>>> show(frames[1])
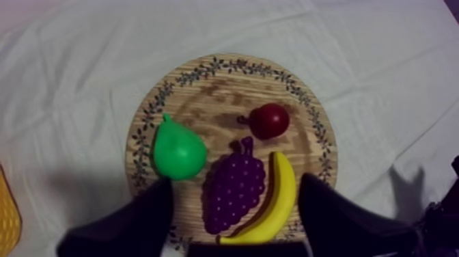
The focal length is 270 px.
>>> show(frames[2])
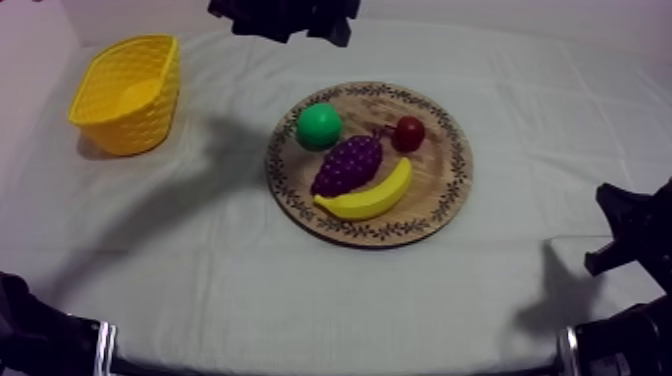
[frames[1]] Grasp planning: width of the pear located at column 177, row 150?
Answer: roughly 7.1 cm
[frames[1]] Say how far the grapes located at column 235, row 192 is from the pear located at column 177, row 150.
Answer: Just about 8.9 cm.
